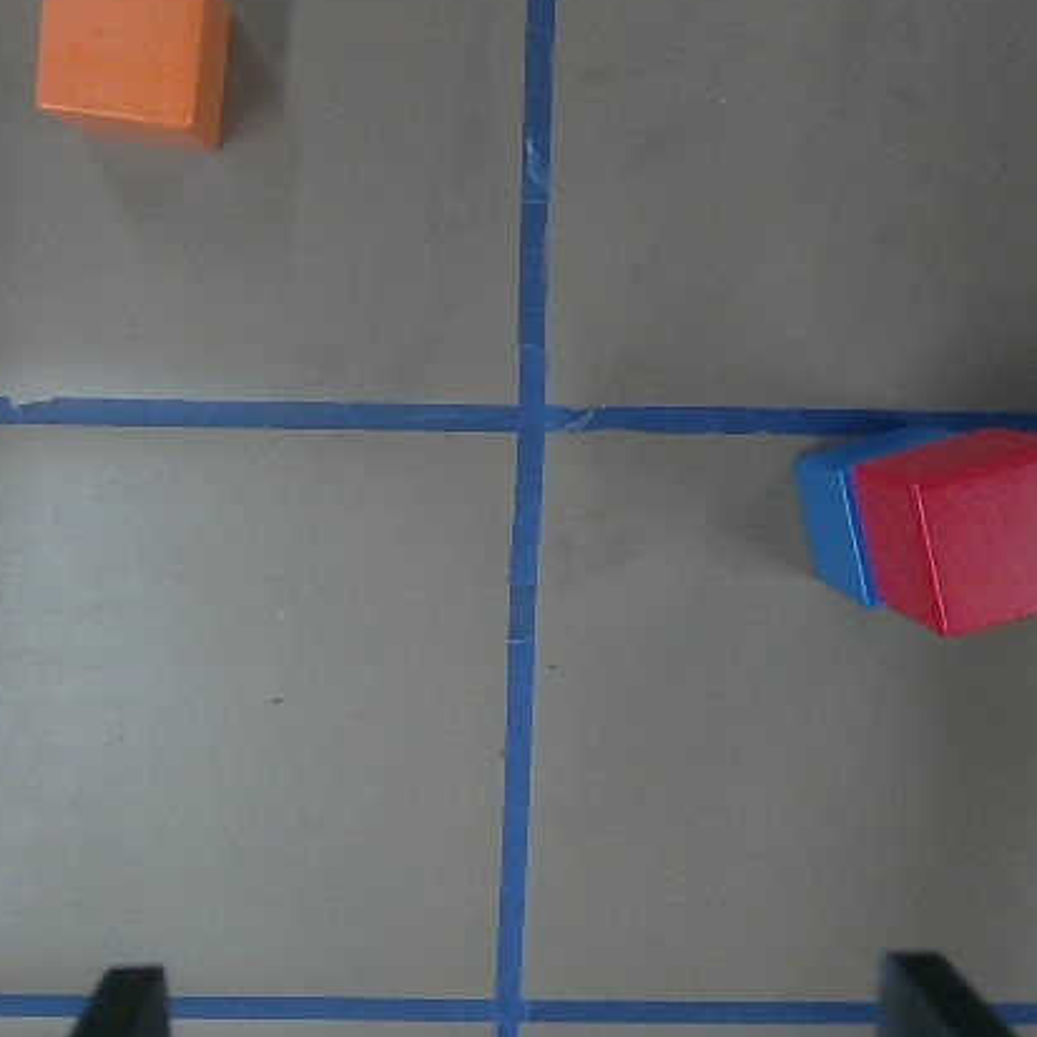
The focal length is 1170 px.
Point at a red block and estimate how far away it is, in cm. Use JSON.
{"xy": [972, 521], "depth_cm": 34.4}
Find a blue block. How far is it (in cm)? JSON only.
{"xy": [822, 475], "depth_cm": 40.6}
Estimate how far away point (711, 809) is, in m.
0.461
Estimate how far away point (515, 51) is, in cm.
40.8
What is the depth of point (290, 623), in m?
0.445
